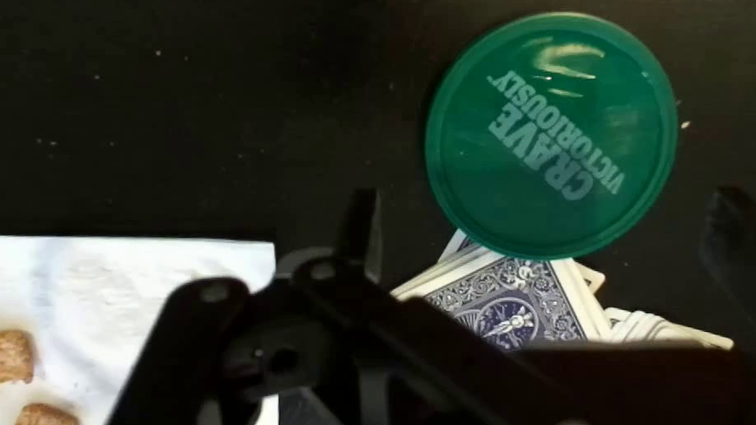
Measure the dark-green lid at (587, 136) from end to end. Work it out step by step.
Physical size ≈ 8.8 cm
Opposite edges: (425, 136), (677, 136)
Size in the image = 677 - 425 = 252 px
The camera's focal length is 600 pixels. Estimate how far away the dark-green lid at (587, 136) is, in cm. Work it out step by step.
Depth = focal length * physical size / size in the image = 600 * 8.8 / 252 = 21.0 cm
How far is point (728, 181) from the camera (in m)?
0.233
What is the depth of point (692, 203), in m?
0.235
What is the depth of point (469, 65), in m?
0.196
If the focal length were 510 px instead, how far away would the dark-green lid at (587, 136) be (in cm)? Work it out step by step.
Depth = focal length * physical size / size in the image = 510 * 8.8 / 252 = 17.8 cm
